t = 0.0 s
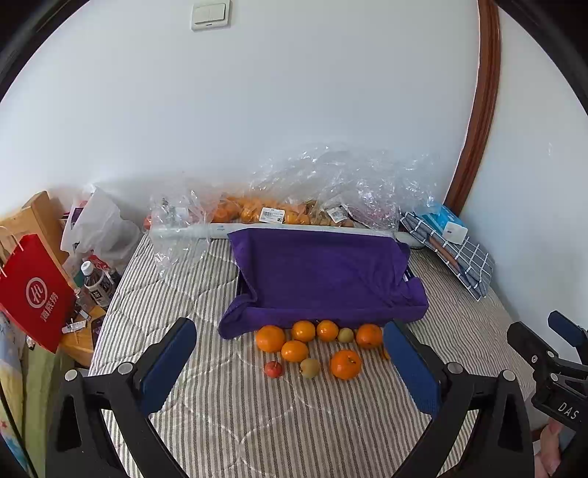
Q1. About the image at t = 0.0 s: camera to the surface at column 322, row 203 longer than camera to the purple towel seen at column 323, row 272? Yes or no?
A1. Yes

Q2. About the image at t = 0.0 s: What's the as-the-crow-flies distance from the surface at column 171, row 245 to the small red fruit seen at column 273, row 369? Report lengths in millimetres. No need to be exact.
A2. 290

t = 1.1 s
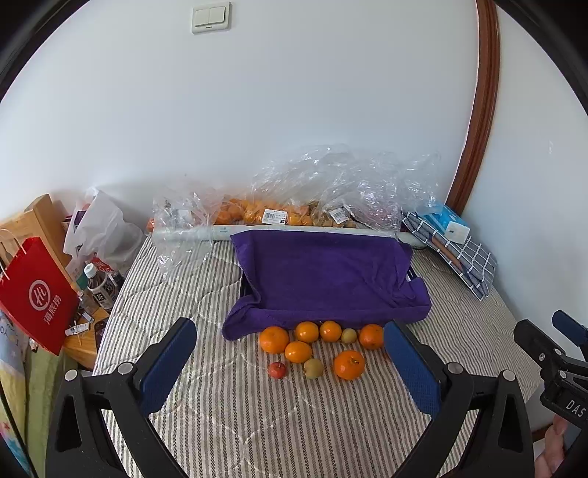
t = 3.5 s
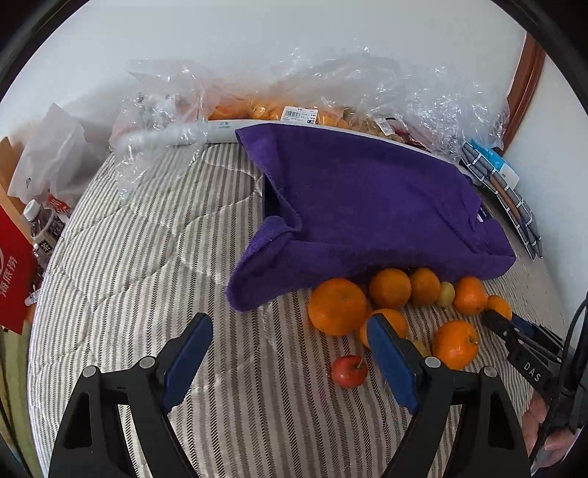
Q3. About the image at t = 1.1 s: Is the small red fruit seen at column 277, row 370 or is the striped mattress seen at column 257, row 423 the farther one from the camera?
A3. small red fruit

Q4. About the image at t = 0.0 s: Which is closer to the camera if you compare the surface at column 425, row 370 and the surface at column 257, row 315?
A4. surface at column 425, row 370

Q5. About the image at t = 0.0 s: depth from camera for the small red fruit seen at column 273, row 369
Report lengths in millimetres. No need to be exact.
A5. 265

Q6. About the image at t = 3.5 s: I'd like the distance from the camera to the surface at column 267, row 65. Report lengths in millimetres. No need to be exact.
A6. 297

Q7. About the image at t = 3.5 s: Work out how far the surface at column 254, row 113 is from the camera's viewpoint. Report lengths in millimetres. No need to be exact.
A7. 324

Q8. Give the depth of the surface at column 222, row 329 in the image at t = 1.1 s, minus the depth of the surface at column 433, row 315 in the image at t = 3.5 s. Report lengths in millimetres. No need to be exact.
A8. 129

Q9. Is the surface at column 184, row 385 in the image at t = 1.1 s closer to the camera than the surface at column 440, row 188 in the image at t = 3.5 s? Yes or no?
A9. Yes

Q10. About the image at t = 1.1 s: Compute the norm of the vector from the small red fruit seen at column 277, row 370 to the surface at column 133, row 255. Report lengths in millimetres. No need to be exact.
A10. 516

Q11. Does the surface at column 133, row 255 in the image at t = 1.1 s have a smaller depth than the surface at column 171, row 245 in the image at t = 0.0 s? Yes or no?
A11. No

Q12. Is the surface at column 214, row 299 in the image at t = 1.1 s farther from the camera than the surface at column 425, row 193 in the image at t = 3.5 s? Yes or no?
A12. Yes

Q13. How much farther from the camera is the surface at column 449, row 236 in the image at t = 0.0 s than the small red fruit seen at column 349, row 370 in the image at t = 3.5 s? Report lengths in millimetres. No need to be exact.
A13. 386

